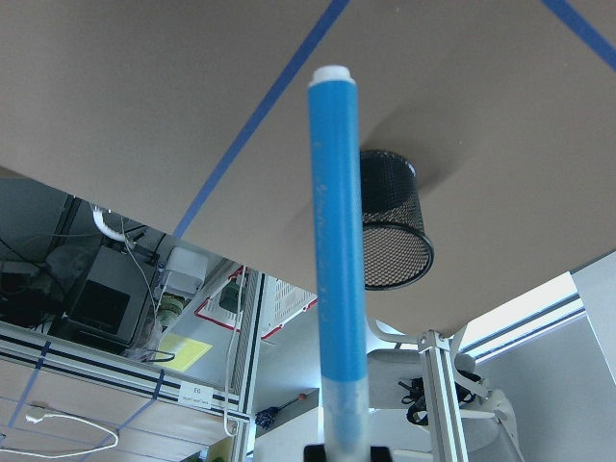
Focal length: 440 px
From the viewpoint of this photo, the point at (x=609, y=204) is 458 millimeters away.
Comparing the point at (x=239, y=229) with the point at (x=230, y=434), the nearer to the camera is the point at (x=239, y=229).
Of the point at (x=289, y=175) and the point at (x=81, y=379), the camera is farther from the point at (x=81, y=379).
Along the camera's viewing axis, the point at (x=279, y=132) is 407 millimeters out.
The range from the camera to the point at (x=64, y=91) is 385 millimeters.
